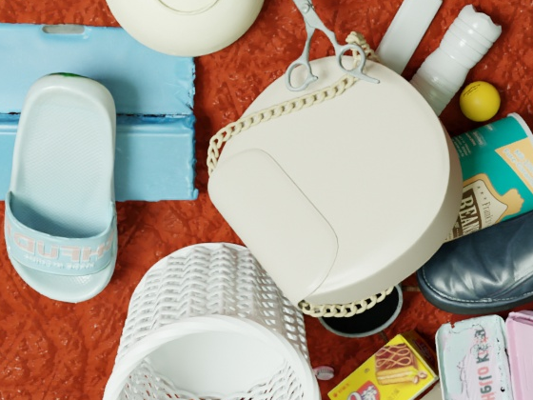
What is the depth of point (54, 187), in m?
0.75
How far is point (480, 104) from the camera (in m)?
0.85
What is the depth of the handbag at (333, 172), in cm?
78.7
